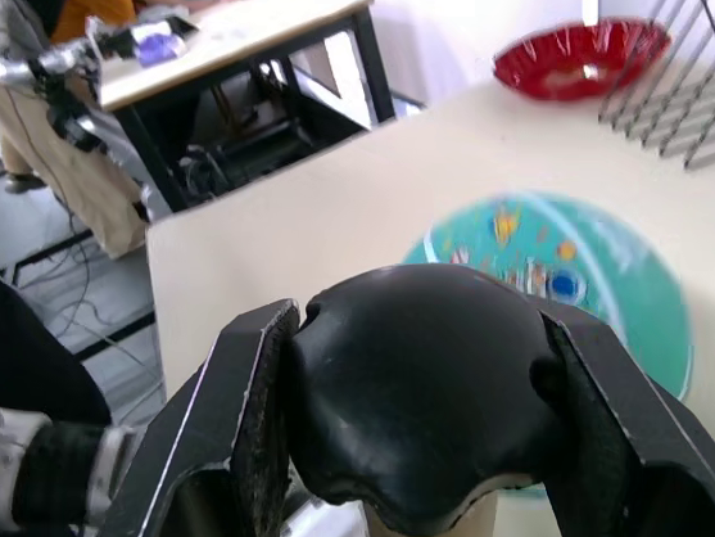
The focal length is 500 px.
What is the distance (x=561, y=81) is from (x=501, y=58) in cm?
9.9

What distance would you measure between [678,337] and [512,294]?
0.632 feet

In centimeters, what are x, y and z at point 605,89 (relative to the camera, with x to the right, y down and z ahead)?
(32.5, -23.5, 66.3)

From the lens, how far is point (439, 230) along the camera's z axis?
11.13 inches

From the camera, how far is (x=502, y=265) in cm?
24.0

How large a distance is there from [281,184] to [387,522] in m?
0.725

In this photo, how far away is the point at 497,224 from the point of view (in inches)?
10.24

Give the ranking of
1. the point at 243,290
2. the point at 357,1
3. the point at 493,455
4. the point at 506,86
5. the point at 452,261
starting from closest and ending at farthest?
1. the point at 493,455
2. the point at 452,261
3. the point at 243,290
4. the point at 506,86
5. the point at 357,1

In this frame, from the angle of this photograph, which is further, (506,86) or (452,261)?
(506,86)

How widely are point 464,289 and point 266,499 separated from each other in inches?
1.70

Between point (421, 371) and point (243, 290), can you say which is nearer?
point (421, 371)

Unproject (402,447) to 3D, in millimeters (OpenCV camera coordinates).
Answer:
(6, 23, 63)

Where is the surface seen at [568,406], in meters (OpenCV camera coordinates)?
(0.031, 0.020, 0.074)

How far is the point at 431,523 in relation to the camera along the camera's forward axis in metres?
0.061

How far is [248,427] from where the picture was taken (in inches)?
2.58

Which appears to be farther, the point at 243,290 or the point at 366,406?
the point at 243,290

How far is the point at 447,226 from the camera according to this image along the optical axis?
0.926 ft

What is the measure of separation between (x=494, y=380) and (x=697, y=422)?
2.5 centimetres

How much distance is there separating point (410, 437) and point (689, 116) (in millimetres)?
672

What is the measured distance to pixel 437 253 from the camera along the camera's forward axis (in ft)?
0.870

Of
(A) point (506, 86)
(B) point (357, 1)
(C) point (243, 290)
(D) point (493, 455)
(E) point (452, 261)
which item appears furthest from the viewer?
(B) point (357, 1)

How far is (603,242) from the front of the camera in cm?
23.8

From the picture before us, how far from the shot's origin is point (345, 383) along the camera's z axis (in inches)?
2.74
